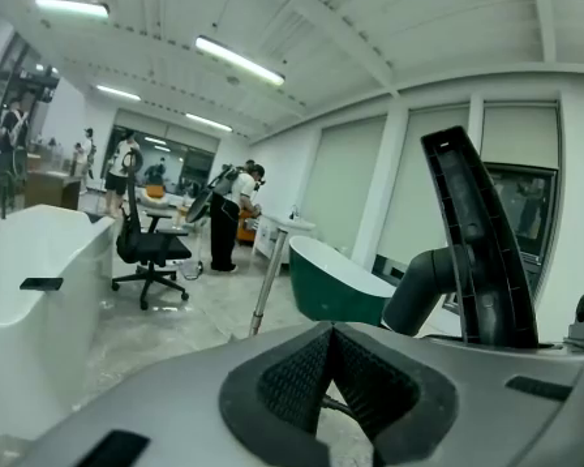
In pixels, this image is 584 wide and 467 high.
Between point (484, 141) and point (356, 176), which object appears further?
point (356, 176)

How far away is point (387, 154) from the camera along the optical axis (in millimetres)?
1970

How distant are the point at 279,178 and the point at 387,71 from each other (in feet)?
9.098

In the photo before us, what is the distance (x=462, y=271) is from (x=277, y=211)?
3804mm

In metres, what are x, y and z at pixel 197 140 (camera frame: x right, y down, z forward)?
(-2.720, -2.550, 5.109)

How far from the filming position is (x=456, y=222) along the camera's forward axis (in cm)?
11.1

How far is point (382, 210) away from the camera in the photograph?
2.023 metres

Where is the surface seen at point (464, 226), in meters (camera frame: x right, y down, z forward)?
(0.121, -0.004, 0.107)

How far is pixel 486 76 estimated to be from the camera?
0.972 meters

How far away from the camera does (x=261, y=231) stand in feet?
10.684

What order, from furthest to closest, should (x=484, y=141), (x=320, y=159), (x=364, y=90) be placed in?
1. (x=320, y=159)
2. (x=364, y=90)
3. (x=484, y=141)

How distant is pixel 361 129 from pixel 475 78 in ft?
5.373

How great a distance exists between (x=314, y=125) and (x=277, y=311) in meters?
3.099

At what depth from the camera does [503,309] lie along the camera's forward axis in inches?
2.84

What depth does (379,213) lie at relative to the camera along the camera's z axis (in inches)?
79.54

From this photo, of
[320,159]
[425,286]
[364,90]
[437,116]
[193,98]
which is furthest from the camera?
[193,98]

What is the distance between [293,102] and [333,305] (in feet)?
10.970

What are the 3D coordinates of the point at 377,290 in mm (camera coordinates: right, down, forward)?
(784, 544, 1696)

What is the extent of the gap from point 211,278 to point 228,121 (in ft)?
12.803

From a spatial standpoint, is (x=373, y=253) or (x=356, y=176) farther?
(x=356, y=176)

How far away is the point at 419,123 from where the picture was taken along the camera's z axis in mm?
1793

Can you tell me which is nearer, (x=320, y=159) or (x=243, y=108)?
(x=320, y=159)

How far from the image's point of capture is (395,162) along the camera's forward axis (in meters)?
1.956
